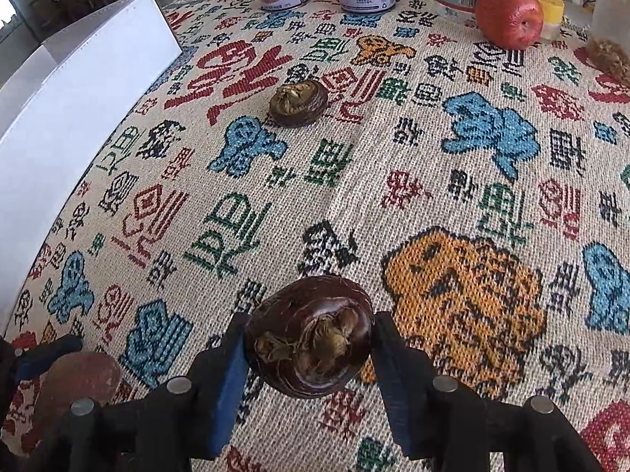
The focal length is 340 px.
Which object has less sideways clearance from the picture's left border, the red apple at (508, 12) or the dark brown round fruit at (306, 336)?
The dark brown round fruit
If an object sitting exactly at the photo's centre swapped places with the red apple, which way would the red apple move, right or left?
Left
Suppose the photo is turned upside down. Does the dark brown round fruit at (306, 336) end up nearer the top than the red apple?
Yes
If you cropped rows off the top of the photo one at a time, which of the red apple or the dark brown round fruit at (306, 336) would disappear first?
The red apple
